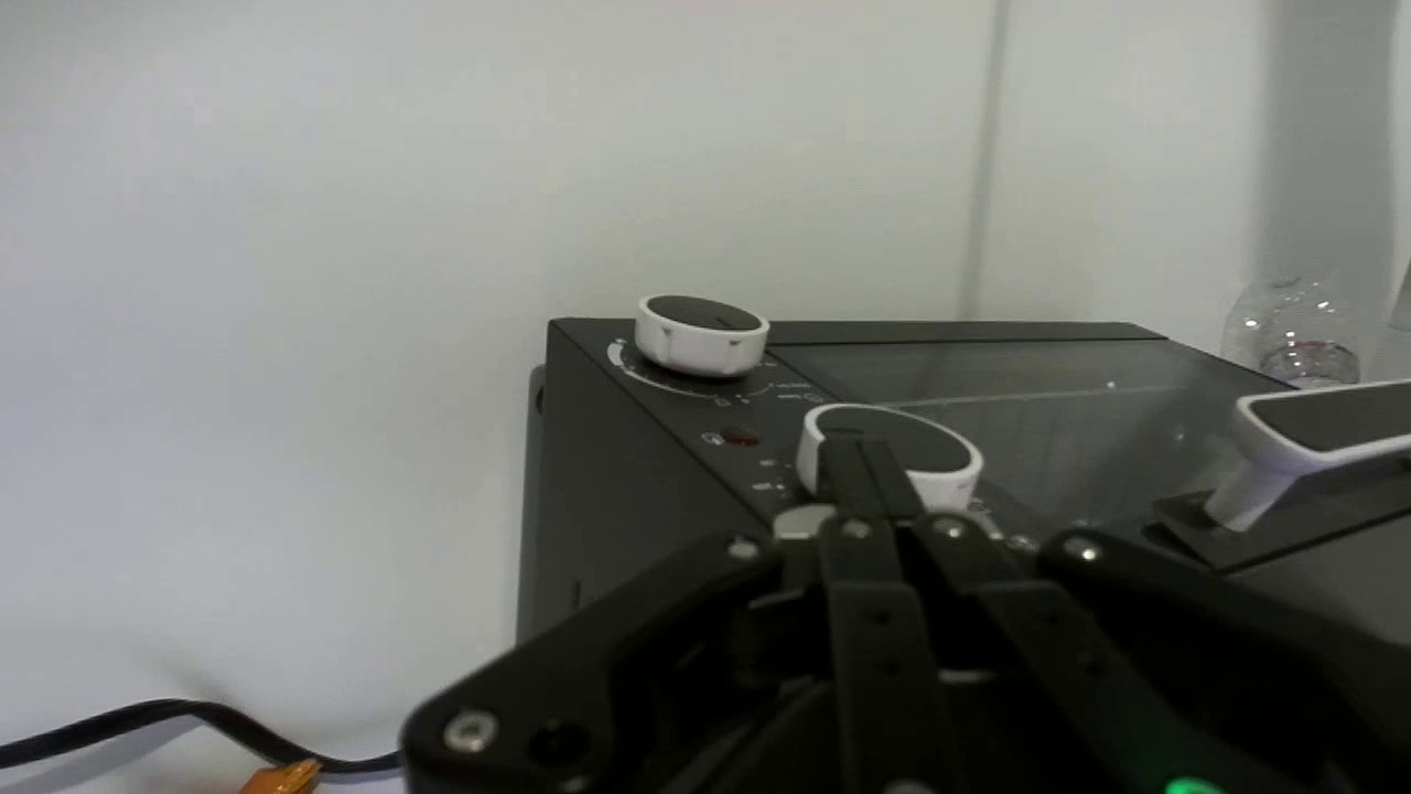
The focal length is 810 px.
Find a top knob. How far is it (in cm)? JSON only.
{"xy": [702, 338], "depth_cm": 23.3}
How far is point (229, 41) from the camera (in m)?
0.225
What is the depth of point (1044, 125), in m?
0.401
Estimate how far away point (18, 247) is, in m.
0.214
